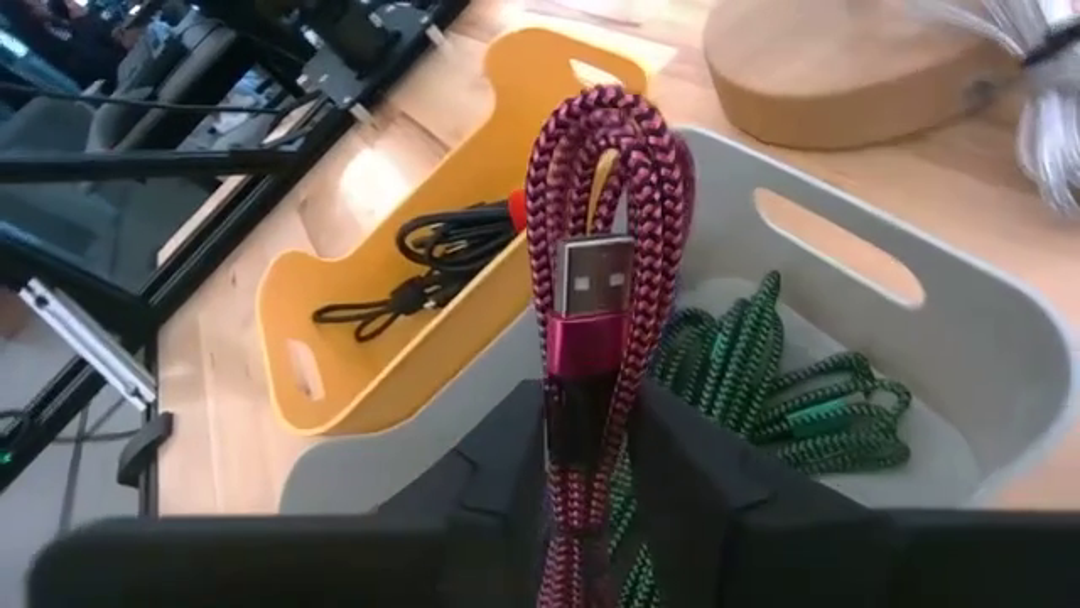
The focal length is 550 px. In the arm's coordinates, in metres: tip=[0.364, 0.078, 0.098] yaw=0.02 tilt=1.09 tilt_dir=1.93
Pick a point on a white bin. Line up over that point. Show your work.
White bin: at (972, 347)
Where the gripper would land: (745, 524)
Error right in the picture ≈ 0.070 m
Error up in the picture ≈ 0.015 m
Picture right, in the arm's axes = (cos(yaw), sin(yaw)) = (cos(0.02), sin(0.02)) = (1.000, 0.020)
Picture up, in the arm's axes = (-sin(yaw), cos(yaw)) = (-0.020, 1.000)
Move = error right × picture right + error up × picture up = 0.070 × (1.000, 0.020) + 0.015 × (-0.020, 1.000) = (0.070, 0.016) m
New position = tip + move = (0.364, 0.078) + (0.070, 0.016) = (0.434, 0.094) m
Length of the move = √(0.070² + 0.016²) = 0.072 m
Already lined up (within 0.02 m)? 0.072 ≥ 0.02, so no
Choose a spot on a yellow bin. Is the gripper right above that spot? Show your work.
Yellow bin: at (410, 365)
Where the gripper would land: (745, 524)
Error right in the picture ≈ -0.087 m
Error up in the picture ≈ 0.050 m
Picture right, in the arm's axes = (cos(yaw), sin(yaw)) = (cos(0.02), sin(0.02)) = (1.000, 0.020)
Picture up, in the arm's axes = (-sin(yaw), cos(yaw)) = (-0.020, 1.000)
Move = error right × picture right + error up × picture up = -0.087 × (1.000, 0.020) + 0.050 × (-0.020, 1.000) = (-0.088, 0.048) m
New position = tip + move = (0.364, 0.078) + (-0.088, 0.048) = (0.276, 0.126) m
Length of the move = √((-0.088)² + 0.048²) = 0.100 m
Lined up (within 0.02 m)? 0.100 ≥ 0.02, so no
